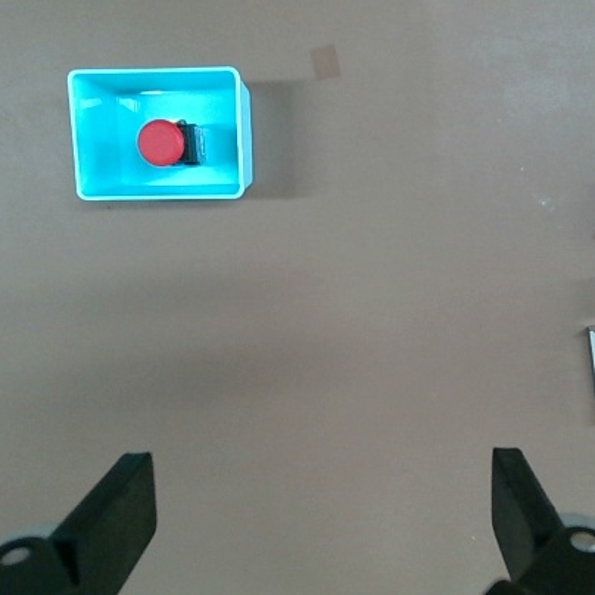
Q1. What is the projected distance from the fingertips to the red cap along the approach direction?
A1. Approx. 31.8 cm.

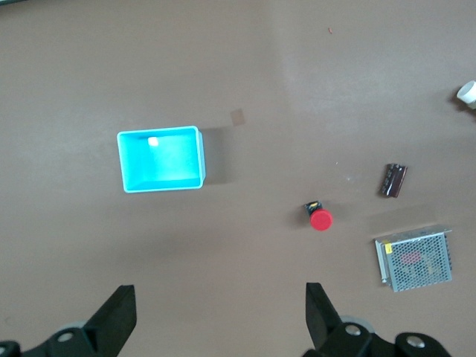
Q2. What is the projected distance from the fingertips to the red cap along the approach direction?
A2. Approx. 33.3 cm.

